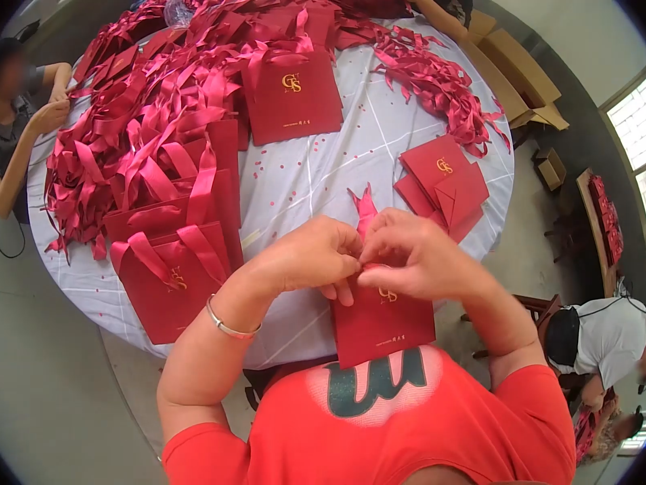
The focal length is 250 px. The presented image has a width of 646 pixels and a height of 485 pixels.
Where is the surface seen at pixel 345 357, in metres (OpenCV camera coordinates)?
(0.027, 0.138, 0.276)

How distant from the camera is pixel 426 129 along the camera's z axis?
41.4 centimetres

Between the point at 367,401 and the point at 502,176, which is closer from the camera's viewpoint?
the point at 367,401

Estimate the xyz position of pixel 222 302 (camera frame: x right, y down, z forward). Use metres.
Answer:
(-0.088, 0.053, 0.202)

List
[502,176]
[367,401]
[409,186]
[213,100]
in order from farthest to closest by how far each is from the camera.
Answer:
1. [502,176]
2. [409,186]
3. [213,100]
4. [367,401]

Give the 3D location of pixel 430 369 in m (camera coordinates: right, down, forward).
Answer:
(0.118, 0.139, 0.230)

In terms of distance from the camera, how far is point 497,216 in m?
0.399

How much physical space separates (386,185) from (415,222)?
14.5 cm

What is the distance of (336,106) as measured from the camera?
0.366 metres

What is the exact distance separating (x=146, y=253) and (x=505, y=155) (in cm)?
70.8

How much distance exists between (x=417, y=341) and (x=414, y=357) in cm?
4.3

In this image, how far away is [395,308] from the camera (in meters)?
0.295

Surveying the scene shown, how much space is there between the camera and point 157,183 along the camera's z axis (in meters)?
0.205

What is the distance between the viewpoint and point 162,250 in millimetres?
210

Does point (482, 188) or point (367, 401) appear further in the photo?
point (482, 188)

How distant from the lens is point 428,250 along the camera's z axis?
21.0cm

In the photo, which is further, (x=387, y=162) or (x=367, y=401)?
(x=387, y=162)

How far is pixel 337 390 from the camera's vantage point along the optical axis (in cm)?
22.8

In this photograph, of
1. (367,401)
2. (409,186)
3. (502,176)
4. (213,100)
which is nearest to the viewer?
(367,401)

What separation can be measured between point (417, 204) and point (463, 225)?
9.3cm

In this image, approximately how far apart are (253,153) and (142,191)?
0.170 m

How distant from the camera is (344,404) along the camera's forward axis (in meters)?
0.211

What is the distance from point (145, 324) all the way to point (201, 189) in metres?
0.182
